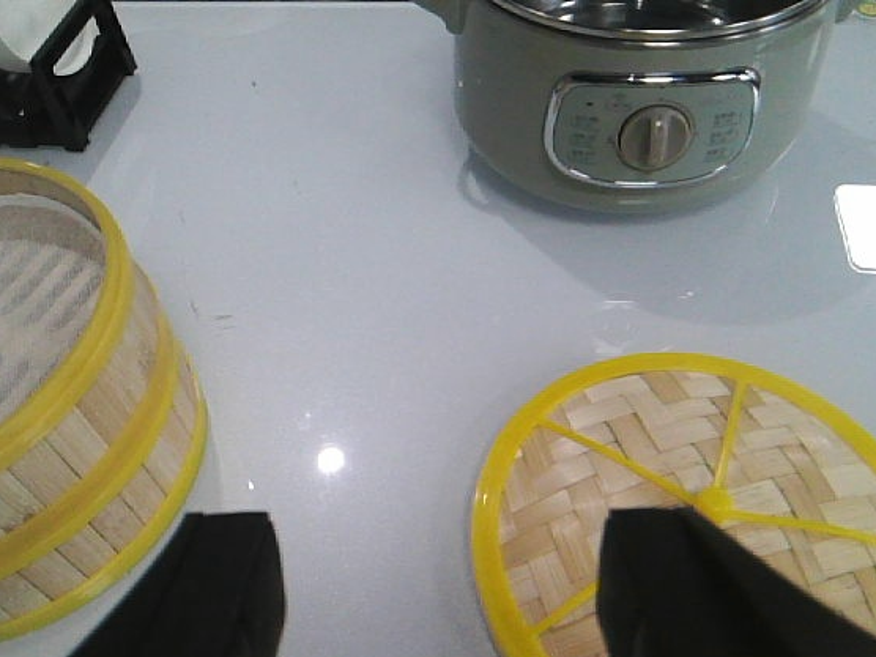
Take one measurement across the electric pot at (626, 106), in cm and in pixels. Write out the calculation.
True size ≈ 22.0 cm
Edge pixels: (457, 106), (807, 106)
Size in pixels = 807 - 457 = 350 px
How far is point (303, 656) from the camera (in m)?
0.37
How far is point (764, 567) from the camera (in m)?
0.09
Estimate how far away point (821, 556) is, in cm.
35.1
